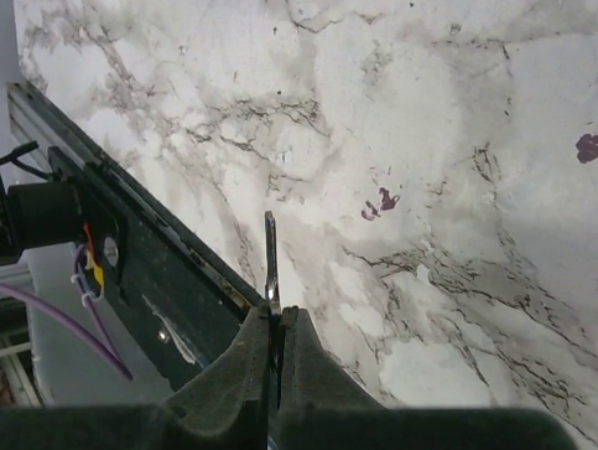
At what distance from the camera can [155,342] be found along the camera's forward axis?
0.416 metres

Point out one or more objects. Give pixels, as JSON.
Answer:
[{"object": "key", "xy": [270, 263]}]

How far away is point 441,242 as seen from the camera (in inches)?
7.30

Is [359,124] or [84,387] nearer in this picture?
[359,124]

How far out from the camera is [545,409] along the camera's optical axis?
163 mm

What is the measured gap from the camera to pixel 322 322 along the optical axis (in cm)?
24.7

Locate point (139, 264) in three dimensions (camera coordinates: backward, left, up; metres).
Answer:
(-0.416, 0.137, -0.034)

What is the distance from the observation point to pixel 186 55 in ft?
1.003

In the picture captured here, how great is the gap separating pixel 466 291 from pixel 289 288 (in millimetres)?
108

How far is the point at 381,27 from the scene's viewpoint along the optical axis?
192 mm

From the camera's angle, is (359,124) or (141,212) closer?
(359,124)

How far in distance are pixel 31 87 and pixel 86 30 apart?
217 millimetres

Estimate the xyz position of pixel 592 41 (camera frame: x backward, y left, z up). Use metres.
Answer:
(-0.137, -0.083, 0.052)

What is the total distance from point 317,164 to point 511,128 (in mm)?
95

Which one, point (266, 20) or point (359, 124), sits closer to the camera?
point (359, 124)

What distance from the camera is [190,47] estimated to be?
11.82 inches

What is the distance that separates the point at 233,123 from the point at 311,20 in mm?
80

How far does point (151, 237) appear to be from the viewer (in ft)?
1.280
